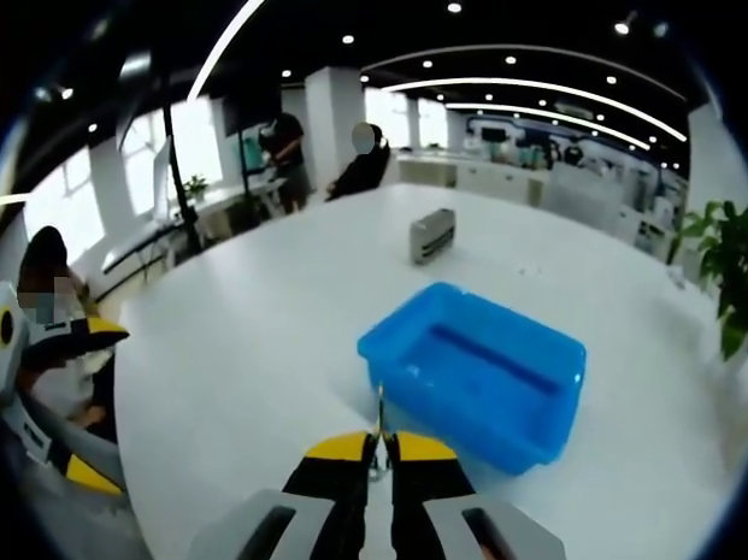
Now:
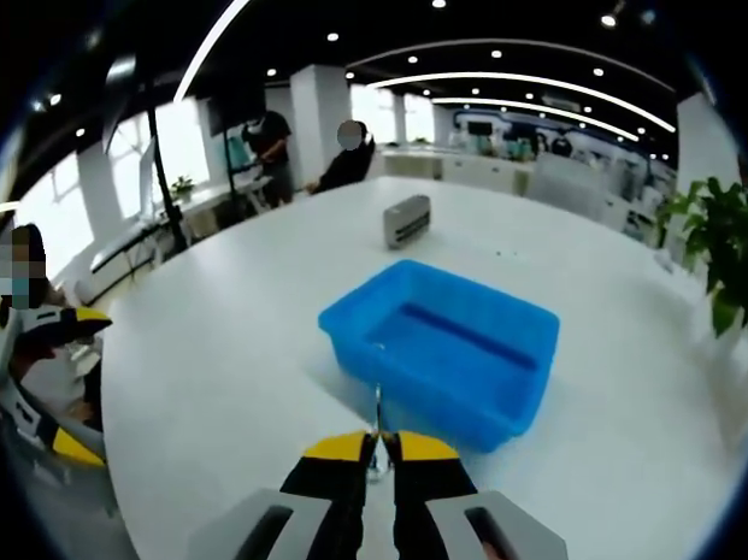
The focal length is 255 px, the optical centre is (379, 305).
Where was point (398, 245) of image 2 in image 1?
[423, 260]
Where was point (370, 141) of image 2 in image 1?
[385, 146]
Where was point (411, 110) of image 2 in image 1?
[425, 114]
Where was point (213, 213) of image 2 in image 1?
[227, 214]
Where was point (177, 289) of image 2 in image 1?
[193, 296]
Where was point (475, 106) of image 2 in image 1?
[488, 112]
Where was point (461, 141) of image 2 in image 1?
[475, 147]
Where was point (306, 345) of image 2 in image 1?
[336, 366]
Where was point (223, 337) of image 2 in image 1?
[246, 353]
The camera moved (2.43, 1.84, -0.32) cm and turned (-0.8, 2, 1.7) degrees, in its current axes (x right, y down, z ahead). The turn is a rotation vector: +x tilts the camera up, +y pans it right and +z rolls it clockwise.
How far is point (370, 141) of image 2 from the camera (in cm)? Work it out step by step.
In image 1: (385, 146)
Lens distortion: too large to triangulate
Depth: about 164.2 cm
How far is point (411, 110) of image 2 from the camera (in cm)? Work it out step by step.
In image 1: (425, 114)
Lens distortion: too large to triangulate
Depth: about 449.2 cm
